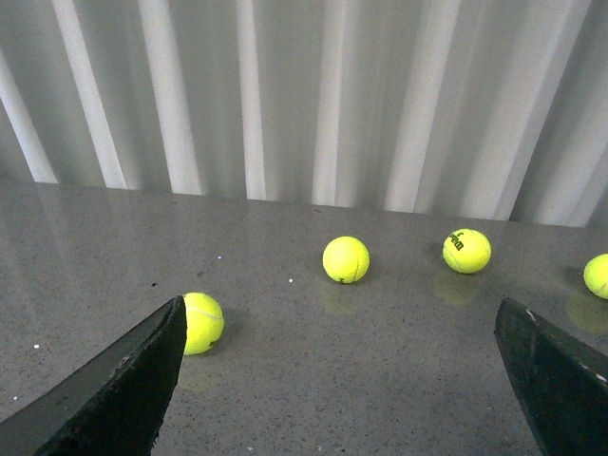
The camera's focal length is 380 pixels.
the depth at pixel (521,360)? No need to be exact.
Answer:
4 inches
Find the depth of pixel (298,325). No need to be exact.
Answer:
19 inches
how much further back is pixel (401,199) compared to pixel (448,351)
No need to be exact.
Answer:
11 inches
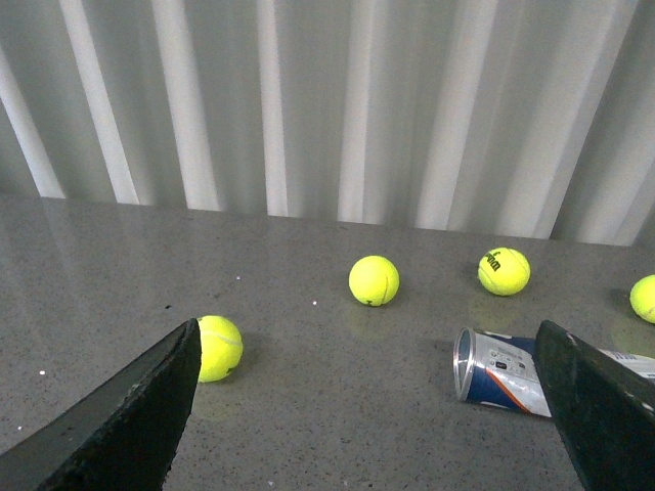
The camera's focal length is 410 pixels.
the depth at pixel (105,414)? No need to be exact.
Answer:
3 inches
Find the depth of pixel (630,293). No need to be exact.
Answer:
22 inches
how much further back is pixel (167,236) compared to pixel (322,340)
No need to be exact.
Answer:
8 inches
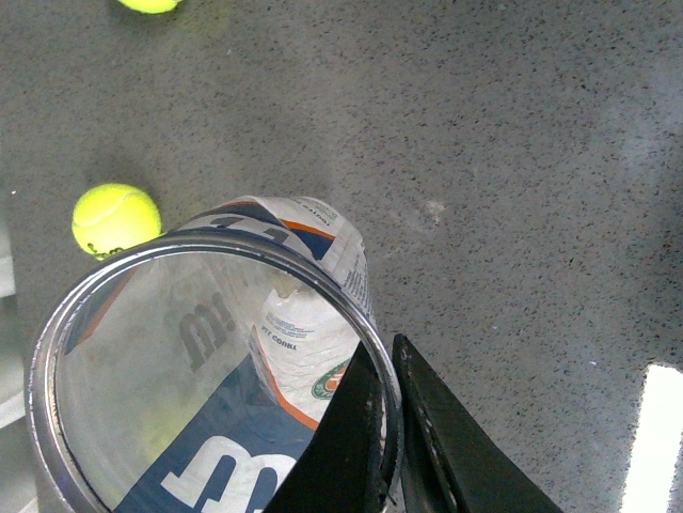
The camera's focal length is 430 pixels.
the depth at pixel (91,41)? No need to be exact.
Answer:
15 inches
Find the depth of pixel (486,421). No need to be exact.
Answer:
13 inches
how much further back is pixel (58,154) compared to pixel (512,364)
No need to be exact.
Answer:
3 inches
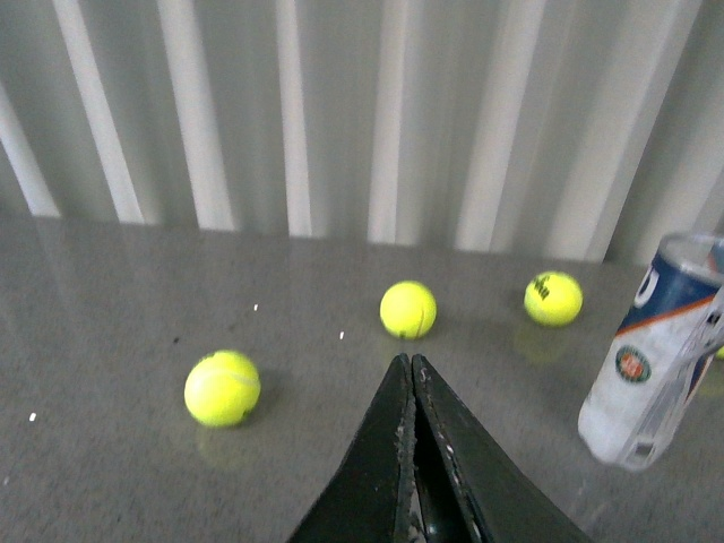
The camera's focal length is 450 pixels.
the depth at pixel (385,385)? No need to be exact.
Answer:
3 inches
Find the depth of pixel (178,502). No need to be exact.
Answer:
14 inches
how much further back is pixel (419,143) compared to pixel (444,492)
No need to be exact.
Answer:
23 inches
